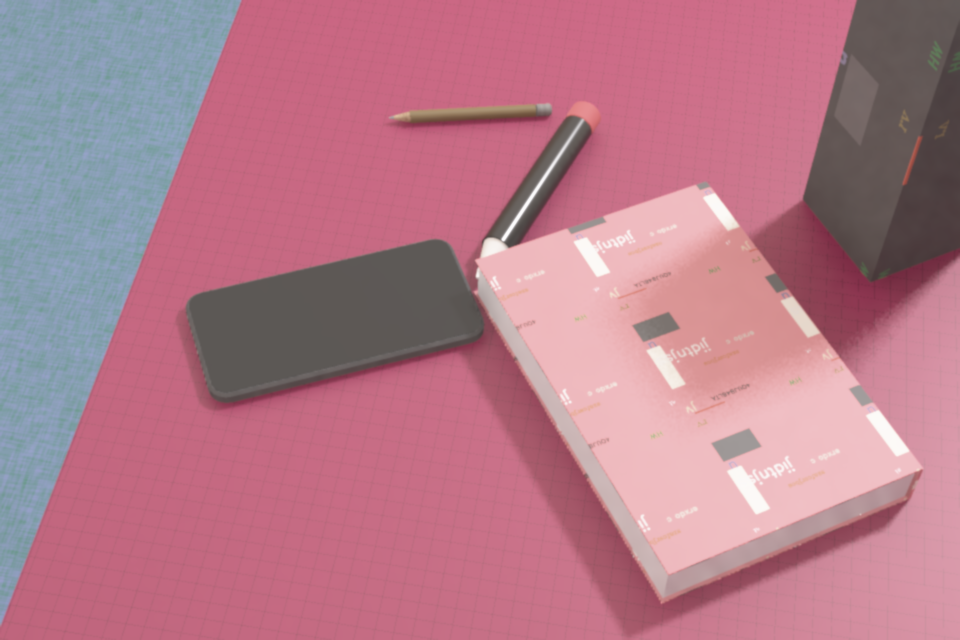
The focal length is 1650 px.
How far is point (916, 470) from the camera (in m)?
0.813
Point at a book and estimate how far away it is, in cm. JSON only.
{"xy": [692, 389], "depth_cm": 83.9}
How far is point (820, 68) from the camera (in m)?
1.032
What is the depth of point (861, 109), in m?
0.874
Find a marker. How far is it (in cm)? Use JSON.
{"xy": [542, 179], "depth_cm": 94.0}
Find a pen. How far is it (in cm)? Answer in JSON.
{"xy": [475, 113], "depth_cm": 98.9}
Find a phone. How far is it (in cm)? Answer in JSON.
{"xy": [332, 319], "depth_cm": 88.5}
